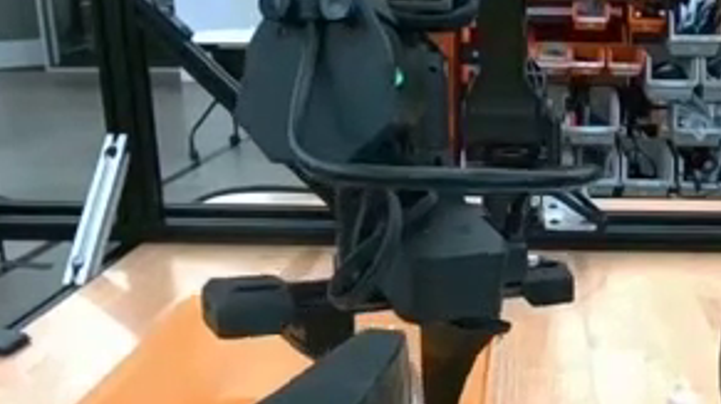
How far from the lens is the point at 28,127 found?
163.10 inches

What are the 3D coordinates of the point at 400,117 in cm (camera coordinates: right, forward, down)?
(1.6, 30.1, -3.1)

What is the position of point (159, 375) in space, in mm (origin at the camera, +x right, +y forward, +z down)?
(-106, 456, 94)

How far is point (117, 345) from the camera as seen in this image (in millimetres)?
594

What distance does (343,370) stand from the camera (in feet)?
0.29

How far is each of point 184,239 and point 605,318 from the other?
0.42 meters

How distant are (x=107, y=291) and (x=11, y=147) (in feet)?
11.34

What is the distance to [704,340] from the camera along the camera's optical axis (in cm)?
54.0

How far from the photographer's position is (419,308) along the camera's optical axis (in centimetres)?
32.1

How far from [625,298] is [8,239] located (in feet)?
1.97

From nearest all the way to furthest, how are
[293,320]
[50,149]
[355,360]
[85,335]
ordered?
[355,360]
[293,320]
[85,335]
[50,149]

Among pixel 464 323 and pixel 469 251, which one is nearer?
pixel 469 251

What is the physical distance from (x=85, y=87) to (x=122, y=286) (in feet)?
14.41

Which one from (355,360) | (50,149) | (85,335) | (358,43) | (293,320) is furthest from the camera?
(50,149)

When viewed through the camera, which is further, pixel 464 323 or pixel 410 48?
pixel 464 323

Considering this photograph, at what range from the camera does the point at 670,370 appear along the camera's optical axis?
50.4 cm

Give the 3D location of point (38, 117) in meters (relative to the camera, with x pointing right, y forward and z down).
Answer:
(-1.559, 4.271, -0.415)

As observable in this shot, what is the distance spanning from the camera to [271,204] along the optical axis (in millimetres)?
858

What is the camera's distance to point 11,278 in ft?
10.58

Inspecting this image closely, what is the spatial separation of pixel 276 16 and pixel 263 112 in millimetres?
37

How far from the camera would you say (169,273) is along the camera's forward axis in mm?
733

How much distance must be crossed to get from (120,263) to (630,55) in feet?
6.05

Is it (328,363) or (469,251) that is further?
(469,251)
